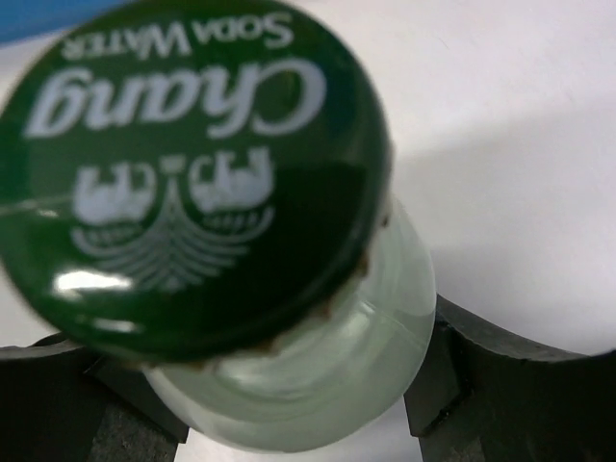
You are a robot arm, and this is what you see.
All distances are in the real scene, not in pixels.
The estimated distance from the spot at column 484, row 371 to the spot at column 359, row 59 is 19.7 cm.
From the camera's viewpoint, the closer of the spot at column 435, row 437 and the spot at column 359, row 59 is the spot at column 435, row 437.
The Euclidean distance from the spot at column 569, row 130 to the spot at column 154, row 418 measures 22.4 cm.
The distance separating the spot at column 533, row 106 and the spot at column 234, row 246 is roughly 20.6 cm.
